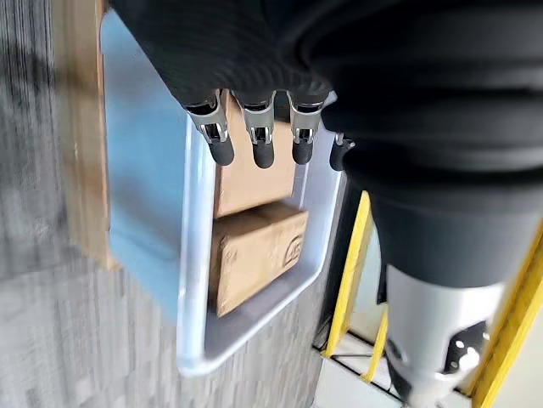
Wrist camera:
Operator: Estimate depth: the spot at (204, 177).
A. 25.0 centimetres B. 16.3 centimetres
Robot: A
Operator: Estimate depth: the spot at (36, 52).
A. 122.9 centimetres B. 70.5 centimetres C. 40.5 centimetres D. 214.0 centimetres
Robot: C
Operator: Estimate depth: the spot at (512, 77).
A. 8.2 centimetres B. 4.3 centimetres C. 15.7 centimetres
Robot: B
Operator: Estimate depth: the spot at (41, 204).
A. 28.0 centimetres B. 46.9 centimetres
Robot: B
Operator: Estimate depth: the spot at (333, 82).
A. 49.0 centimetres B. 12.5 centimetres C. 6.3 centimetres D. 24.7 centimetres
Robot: C
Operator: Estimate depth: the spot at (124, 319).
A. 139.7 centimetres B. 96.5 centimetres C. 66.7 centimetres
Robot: C
